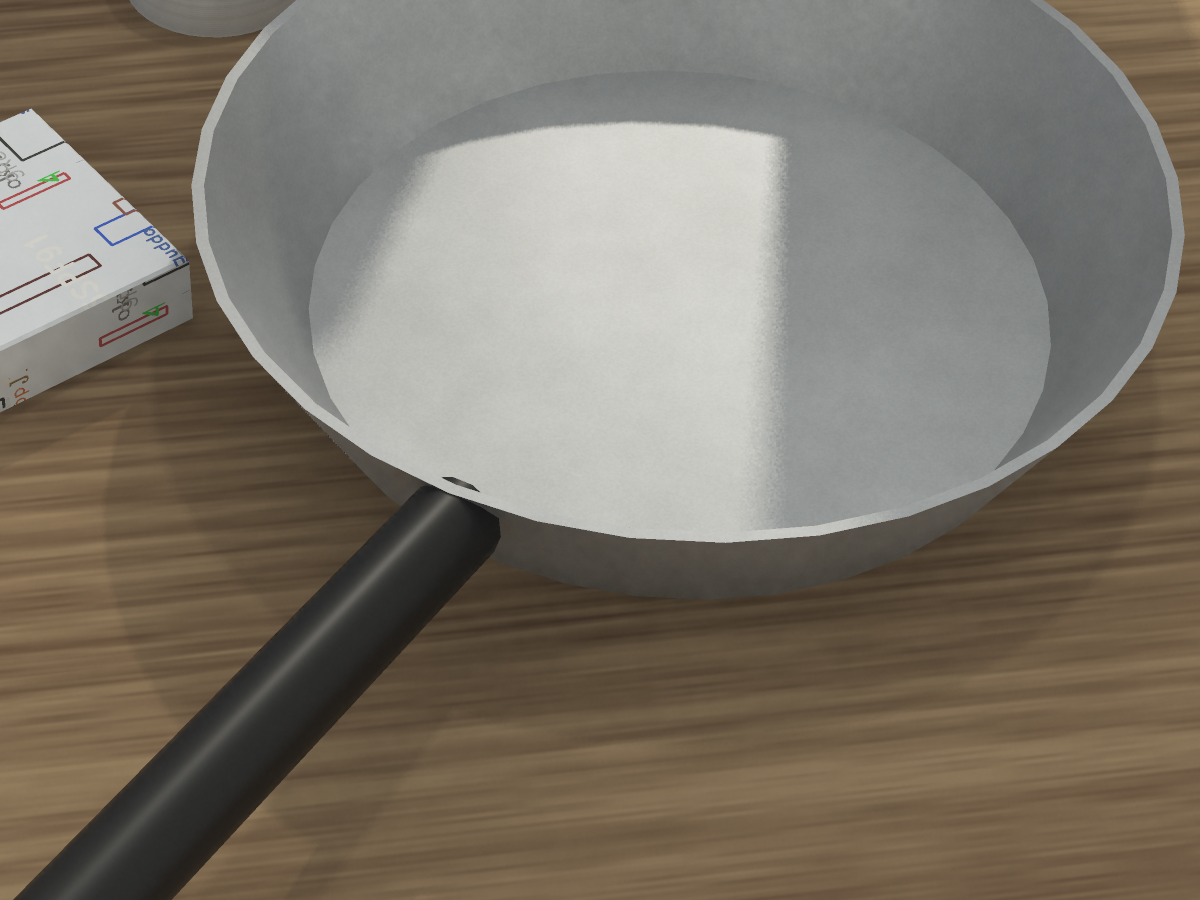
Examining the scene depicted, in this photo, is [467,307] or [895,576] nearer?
[895,576]

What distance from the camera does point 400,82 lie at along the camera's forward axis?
90.4 centimetres

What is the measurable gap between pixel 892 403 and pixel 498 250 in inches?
4.35

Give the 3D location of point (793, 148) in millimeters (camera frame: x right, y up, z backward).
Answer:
(51, 80, -911)

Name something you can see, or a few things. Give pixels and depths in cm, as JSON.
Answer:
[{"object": "pan", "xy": [645, 313], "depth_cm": 86.5}]

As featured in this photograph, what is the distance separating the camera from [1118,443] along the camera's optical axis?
2.767 ft

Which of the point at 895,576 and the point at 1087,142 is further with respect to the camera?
the point at 1087,142

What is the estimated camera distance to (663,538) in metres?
0.754

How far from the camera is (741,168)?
905 millimetres

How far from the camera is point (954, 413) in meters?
0.843

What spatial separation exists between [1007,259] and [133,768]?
10.55 inches

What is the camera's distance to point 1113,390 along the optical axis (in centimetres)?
79.1

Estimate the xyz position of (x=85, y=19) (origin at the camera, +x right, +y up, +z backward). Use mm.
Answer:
(-141, 118, -946)

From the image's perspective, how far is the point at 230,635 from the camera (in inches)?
31.10

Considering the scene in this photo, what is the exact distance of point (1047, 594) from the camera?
0.807 m

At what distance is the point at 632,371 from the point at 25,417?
148mm

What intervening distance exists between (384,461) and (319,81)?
0.505 feet
